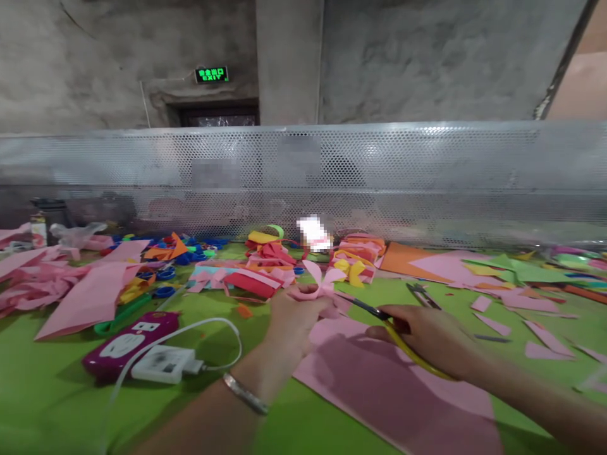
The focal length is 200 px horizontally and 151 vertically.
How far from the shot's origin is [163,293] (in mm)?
393

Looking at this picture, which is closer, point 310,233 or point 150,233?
point 310,233

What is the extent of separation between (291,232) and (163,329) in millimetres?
530

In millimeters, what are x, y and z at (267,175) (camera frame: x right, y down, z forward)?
(-241, -451, 1296)

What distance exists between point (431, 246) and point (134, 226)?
1218mm

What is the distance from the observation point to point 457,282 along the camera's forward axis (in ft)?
1.61

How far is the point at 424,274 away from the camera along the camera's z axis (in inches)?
20.91

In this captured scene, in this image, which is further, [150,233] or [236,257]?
[150,233]

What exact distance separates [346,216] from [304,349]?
92.5 centimetres

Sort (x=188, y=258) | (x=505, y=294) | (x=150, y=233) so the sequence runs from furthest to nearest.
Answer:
(x=150, y=233)
(x=188, y=258)
(x=505, y=294)

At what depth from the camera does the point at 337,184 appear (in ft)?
3.80

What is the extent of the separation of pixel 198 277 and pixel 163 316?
0.500ft

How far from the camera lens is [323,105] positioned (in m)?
1.99

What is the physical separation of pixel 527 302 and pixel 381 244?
318mm

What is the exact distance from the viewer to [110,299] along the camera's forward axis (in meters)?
0.31

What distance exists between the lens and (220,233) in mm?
813

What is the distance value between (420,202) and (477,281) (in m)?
0.95

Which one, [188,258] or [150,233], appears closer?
[188,258]

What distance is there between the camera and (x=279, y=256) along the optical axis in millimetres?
531

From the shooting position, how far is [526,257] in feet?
2.23

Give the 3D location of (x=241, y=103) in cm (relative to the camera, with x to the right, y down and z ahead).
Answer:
(-62.9, -167.8, 199.0)

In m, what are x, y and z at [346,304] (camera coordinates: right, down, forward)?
(0.061, 0.147, 0.290)

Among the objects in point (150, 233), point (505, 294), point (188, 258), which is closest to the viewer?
point (505, 294)
